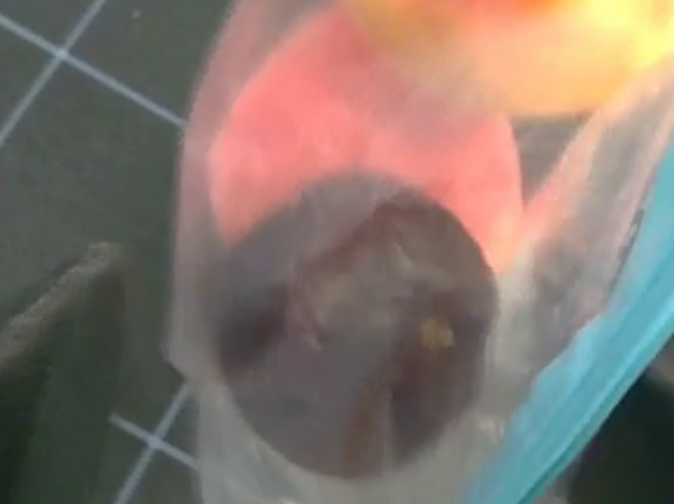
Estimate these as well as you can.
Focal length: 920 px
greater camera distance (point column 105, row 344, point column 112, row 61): point column 112, row 61
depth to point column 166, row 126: 0.359 m
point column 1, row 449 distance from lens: 0.095 m
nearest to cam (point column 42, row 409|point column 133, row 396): point column 42, row 409
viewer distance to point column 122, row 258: 0.345 m
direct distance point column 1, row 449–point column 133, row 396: 0.246 m
